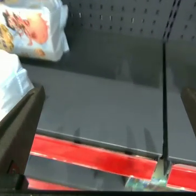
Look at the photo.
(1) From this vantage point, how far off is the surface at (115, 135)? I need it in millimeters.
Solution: 282mm
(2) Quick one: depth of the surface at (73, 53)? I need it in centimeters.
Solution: 40.3cm
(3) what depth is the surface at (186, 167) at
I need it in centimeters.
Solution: 25.9cm
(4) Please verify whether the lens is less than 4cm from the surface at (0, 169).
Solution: No
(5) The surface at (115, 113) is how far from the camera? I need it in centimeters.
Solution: 30.7cm
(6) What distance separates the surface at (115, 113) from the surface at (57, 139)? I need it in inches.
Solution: 4.2in
